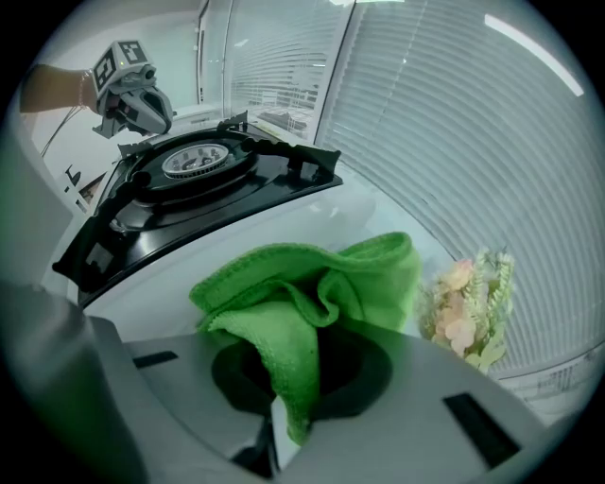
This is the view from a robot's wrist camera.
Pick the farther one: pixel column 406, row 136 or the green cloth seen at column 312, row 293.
pixel column 406, row 136

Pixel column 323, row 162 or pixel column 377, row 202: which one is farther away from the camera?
pixel column 377, row 202

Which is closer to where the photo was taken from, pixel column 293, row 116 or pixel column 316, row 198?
pixel column 316, row 198

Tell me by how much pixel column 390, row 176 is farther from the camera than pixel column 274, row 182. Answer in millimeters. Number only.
198

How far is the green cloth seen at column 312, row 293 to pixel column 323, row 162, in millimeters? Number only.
104

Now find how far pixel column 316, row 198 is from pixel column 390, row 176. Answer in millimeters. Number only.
312

